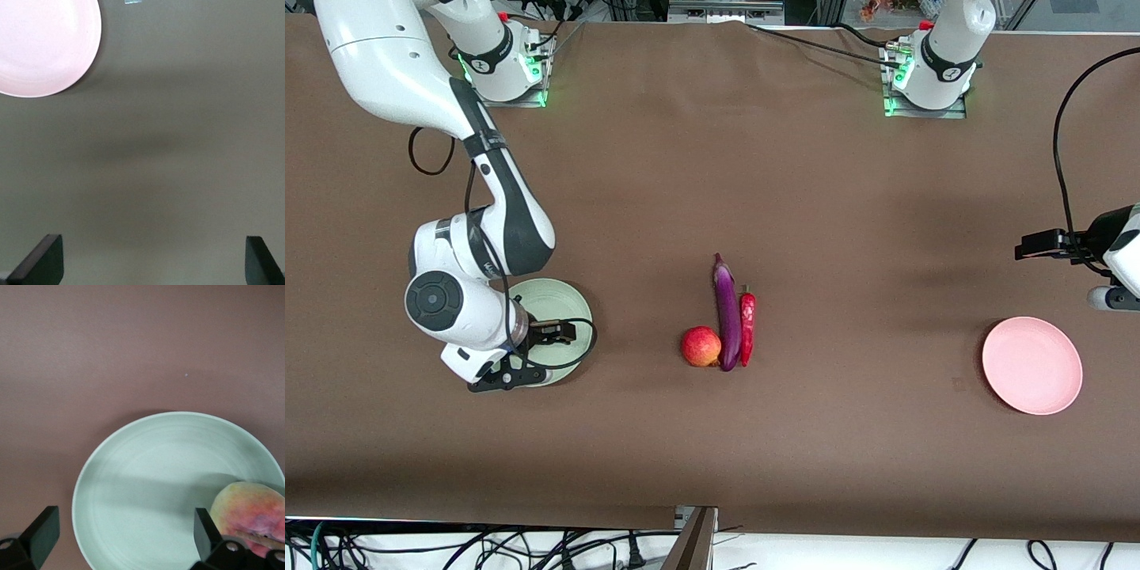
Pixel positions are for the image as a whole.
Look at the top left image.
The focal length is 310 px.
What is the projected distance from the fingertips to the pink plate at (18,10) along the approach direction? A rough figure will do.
25 cm

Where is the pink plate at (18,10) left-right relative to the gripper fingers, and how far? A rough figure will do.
left: 19 cm

